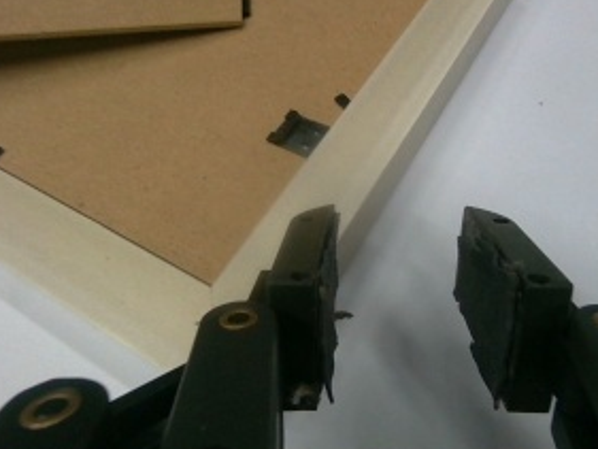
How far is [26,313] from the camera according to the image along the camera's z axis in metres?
0.152

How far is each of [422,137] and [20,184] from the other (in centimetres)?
12.6

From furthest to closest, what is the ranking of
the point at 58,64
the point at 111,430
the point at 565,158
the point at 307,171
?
the point at 58,64, the point at 565,158, the point at 307,171, the point at 111,430

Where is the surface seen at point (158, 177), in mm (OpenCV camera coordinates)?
(-42, -14, 148)

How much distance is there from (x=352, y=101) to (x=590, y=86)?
0.094 metres

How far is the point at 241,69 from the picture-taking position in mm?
178

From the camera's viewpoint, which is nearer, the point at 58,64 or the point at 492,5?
the point at 492,5

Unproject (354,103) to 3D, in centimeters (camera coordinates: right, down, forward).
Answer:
(1.8, -4.0, 15.0)

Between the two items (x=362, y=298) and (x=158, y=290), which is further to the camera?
(x=362, y=298)

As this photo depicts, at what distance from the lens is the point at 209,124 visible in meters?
0.166

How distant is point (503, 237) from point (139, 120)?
13.6 cm

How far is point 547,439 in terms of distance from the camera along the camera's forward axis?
0.356 ft

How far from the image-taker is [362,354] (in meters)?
0.128

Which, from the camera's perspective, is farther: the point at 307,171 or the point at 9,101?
the point at 9,101

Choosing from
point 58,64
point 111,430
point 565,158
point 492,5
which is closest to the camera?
point 111,430

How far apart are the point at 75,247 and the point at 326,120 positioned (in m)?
0.086

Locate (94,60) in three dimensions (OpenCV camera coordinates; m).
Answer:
(-0.080, -0.065, 0.192)

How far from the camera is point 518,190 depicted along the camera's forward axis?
146 mm

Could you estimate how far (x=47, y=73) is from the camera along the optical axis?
0.632 feet

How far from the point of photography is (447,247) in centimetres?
14.0

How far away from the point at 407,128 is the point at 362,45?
0.165 ft

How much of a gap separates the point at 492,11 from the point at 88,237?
16.4cm

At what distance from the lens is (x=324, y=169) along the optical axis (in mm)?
128
